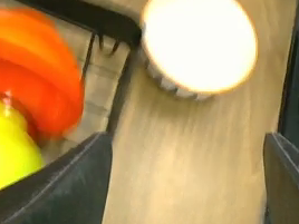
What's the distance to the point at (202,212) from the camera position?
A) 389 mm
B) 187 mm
A) 389 mm
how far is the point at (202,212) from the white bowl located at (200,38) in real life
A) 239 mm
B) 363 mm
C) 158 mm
C) 158 mm
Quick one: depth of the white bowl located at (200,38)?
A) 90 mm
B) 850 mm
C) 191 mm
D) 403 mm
D) 403 mm
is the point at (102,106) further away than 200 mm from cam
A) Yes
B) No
A) Yes
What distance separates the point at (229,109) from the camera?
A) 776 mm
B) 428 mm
B) 428 mm
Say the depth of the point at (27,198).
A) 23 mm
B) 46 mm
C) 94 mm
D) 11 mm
C) 94 mm
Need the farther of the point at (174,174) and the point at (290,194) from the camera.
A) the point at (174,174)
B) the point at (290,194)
A) the point at (174,174)
